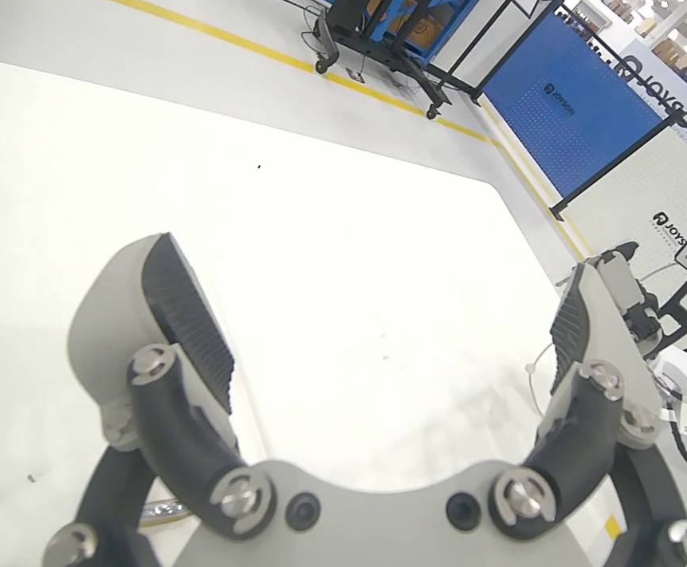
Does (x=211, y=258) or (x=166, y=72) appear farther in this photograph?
(x=166, y=72)

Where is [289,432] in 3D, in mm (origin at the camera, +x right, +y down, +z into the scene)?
(-42, 118, 318)

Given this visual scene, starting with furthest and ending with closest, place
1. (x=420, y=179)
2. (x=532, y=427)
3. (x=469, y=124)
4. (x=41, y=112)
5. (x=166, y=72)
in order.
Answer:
1. (x=469, y=124)
2. (x=166, y=72)
3. (x=420, y=179)
4. (x=532, y=427)
5. (x=41, y=112)

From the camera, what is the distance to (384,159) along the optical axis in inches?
24.02

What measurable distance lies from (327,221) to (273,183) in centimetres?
7.5

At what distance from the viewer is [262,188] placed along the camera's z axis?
0.431 m

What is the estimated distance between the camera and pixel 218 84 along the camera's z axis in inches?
63.77

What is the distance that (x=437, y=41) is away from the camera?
2.860 metres

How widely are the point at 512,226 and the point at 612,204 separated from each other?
2633 millimetres

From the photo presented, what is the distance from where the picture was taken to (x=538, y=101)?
10.021ft

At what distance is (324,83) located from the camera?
2100 millimetres

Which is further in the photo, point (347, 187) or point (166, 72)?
point (166, 72)

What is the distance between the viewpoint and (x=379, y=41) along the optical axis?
247.5cm

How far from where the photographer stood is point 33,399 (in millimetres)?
247

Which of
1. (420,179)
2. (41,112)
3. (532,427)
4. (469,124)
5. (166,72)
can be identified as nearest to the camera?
(41,112)

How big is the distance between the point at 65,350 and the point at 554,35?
3939 mm

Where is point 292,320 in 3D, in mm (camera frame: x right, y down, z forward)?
(-47, 34, 368)

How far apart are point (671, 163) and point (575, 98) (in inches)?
36.87

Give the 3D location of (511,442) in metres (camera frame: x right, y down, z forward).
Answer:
(0.198, 0.189, 0.444)

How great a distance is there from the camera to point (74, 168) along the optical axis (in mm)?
326

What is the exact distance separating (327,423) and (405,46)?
3.244 m

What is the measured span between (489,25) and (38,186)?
11.378ft

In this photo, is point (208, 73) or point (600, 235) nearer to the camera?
point (208, 73)
